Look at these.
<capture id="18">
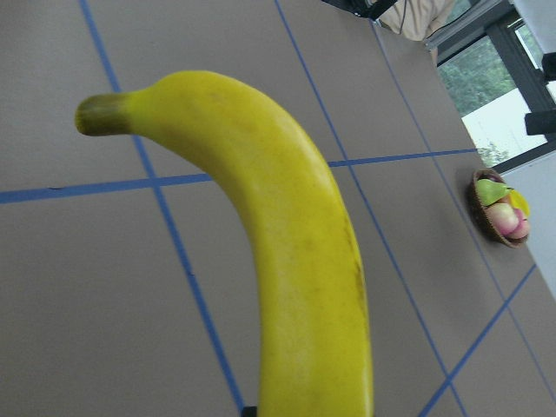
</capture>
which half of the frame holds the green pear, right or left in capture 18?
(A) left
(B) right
(B)
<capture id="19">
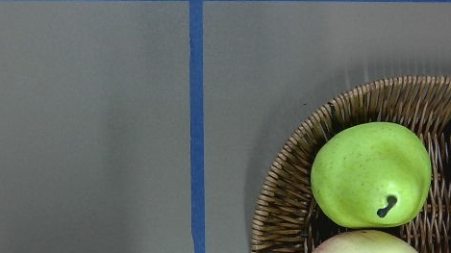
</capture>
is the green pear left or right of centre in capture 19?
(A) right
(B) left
(A)
